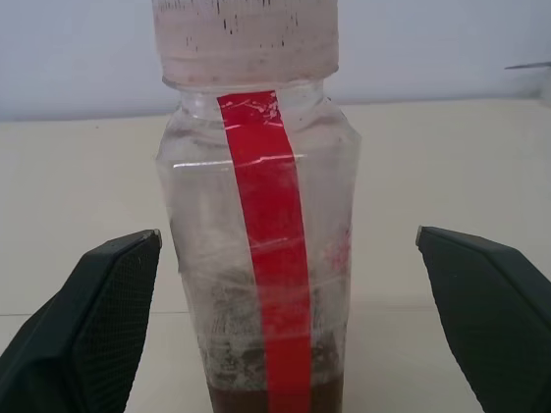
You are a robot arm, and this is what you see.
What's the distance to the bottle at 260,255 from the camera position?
Approximately 9 cm.
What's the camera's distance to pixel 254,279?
Approximately 9 cm.
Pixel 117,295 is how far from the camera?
Looks like 7 cm.
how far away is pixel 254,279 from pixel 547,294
It's about 6 cm.
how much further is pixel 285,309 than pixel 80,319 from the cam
Roughly 3 cm farther from the camera.
